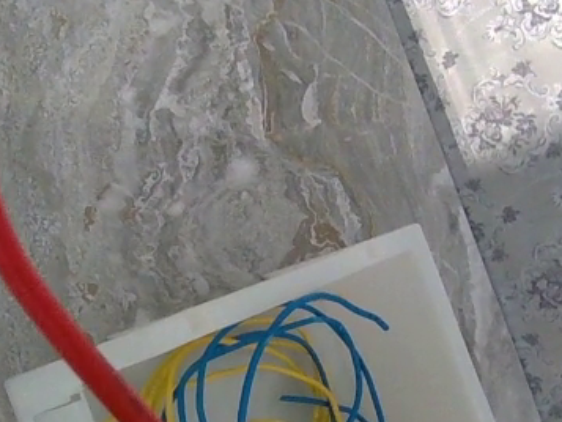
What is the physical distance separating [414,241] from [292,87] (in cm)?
13.7

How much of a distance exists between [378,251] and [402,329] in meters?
0.042

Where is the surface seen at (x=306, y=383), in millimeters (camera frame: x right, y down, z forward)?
(12, 87, 310)

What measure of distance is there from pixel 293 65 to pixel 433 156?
0.121m

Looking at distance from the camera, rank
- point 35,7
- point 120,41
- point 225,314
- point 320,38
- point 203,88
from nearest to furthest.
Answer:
1. point 225,314
2. point 35,7
3. point 120,41
4. point 203,88
5. point 320,38

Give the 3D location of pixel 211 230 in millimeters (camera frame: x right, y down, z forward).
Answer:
(-36, 10, 316)

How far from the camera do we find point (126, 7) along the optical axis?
0.321 metres

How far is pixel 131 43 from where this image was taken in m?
0.317

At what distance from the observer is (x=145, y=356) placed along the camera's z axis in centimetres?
20.3

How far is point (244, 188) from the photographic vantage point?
1.096 feet

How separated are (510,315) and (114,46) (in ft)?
1.075

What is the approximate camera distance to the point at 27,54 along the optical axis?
0.931 ft

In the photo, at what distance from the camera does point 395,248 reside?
0.905 feet

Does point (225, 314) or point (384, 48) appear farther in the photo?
point (384, 48)

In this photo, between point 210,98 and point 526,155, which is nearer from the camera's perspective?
point 210,98

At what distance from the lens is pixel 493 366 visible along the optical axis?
16.07 inches

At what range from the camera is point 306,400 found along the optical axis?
1.000 feet

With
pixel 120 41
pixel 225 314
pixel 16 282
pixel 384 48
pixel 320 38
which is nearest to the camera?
pixel 16 282

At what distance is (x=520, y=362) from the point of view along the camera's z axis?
0.422m

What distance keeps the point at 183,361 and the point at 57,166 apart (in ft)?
0.350

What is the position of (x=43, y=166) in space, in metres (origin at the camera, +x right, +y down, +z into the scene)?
(-0.109, -0.021, 0.275)

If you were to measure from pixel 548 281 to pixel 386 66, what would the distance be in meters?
0.181

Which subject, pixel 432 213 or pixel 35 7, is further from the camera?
pixel 432 213
